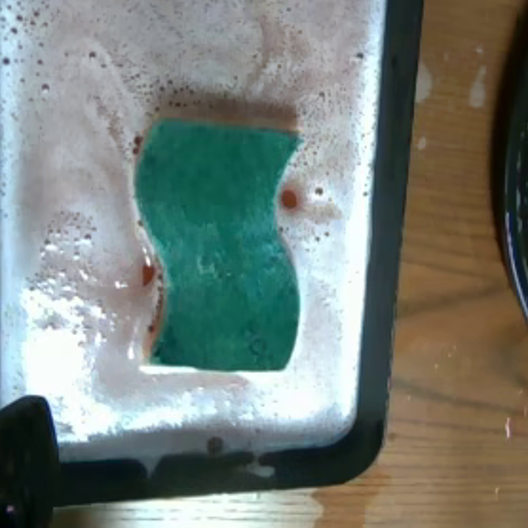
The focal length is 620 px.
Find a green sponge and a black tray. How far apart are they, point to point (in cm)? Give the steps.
Green sponge: pixel (209, 173), depth ≈ 27.1 cm
Black tray: pixel (192, 475), depth ≈ 29.9 cm
Difference across the image ≈ 14.6 cm
Depth difference = 29.9 - 27.1 = 2.8 cm
Total distance = √(difference across the image² + depth difference²) = √(14.6² + 2.8²) = 14.9 cm
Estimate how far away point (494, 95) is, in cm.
33.0
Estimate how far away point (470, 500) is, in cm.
37.1
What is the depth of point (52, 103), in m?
0.269
